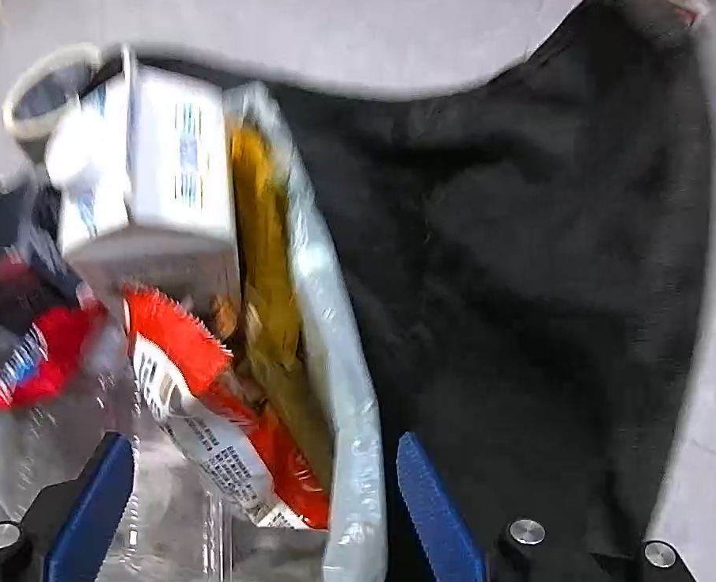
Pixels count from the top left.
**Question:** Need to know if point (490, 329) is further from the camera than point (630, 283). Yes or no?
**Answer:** yes

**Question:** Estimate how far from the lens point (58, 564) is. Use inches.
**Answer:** 2.2

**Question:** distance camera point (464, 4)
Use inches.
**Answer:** 47.8

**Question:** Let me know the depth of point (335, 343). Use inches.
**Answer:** 7.0

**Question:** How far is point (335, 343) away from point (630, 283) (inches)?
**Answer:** 5.1

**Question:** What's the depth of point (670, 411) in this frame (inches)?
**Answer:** 6.3

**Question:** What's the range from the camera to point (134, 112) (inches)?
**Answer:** 6.4

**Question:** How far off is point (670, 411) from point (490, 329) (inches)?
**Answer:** 4.9

